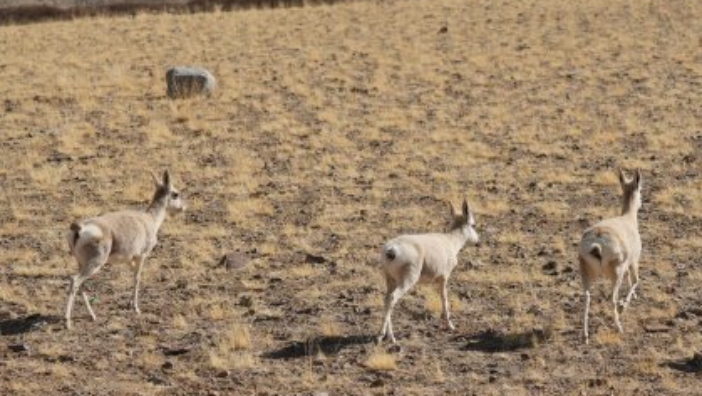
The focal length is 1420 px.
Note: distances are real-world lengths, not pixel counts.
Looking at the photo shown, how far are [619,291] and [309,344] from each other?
12.2 ft

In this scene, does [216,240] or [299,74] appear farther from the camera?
[299,74]

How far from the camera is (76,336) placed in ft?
47.0

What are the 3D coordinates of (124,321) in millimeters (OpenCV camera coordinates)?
(-2359, 1287, 14885)

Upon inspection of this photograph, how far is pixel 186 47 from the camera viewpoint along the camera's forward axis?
1459 inches

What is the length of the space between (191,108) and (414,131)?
509cm

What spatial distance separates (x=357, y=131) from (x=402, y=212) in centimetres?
604

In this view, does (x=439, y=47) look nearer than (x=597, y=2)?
Yes

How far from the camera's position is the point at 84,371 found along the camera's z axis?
13.1 m

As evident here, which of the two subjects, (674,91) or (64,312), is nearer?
(64,312)

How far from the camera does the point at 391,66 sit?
32.8 metres

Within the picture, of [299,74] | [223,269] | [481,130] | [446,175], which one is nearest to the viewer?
[223,269]

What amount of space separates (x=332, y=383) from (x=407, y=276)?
2.01 metres

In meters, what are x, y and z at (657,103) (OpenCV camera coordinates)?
(5.99, -1.85, 27.50)

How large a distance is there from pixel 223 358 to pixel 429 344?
2028 mm

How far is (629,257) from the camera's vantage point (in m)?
14.5

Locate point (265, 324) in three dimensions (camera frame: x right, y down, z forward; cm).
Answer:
(-88, 131, 1468)

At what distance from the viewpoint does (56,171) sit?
2256 centimetres

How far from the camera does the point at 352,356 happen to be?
1338cm

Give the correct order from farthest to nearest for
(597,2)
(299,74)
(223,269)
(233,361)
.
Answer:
(597,2) > (299,74) > (223,269) > (233,361)

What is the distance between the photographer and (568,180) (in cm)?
2122

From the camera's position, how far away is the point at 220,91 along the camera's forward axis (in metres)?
29.9

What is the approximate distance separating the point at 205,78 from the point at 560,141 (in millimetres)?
8680
